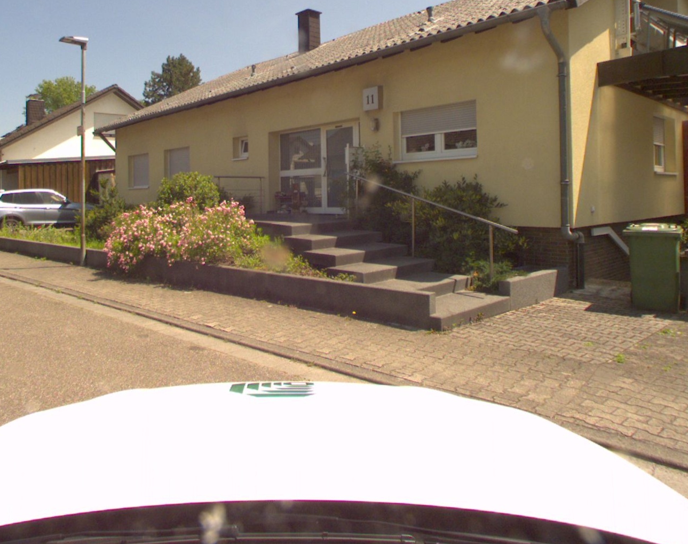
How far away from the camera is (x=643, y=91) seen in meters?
10.3

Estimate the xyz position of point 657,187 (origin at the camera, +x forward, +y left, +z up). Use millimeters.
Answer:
(11259, -6124, 1741)

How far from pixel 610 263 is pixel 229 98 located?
9.21 meters

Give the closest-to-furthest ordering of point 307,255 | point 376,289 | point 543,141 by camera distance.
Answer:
point 376,289 → point 307,255 → point 543,141

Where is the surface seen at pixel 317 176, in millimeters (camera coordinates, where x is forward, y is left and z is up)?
(12284, 687, 2251)

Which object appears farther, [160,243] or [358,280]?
[160,243]

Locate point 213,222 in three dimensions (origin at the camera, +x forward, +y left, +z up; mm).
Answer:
(8277, 2169, 784)

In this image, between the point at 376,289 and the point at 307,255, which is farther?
the point at 307,255

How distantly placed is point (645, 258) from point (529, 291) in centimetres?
140

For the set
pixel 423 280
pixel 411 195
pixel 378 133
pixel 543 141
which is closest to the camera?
pixel 423 280

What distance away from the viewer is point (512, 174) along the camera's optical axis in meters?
8.68

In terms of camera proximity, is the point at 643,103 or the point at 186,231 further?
the point at 643,103

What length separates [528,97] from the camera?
27.3ft

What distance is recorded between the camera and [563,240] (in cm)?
847

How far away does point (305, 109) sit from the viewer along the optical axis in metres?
11.6

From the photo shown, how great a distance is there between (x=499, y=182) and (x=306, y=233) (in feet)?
10.8

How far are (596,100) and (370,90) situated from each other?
12.8ft

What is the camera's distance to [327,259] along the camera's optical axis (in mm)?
7493

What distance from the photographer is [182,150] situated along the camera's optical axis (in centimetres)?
1568

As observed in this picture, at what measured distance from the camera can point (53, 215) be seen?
17.1 meters

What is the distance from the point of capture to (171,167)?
1626cm

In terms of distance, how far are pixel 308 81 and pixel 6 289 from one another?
7476mm

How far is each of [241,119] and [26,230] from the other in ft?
24.7
